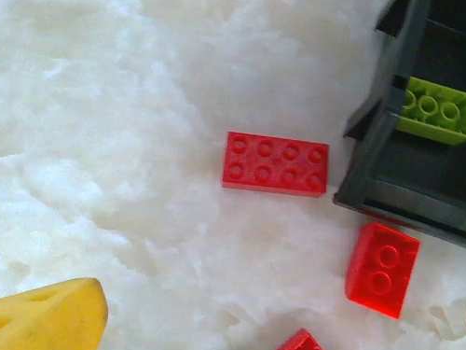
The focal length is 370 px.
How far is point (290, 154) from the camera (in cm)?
22.6
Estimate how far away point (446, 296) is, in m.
0.24
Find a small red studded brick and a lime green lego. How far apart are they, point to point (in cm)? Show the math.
Small red studded brick: pixel (260, 162), depth ≈ 22.2 cm
Lime green lego: pixel (438, 113), depth ≈ 24.4 cm
Offset in the image plane ≈ 12.2 cm
Depth offset = 24.4 - 22.2 = 2.2 cm
Distance = √(offset in the image plane² + depth offset²) = √(12.2² + 2.2²) = 12.4 cm
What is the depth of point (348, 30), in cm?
27.7
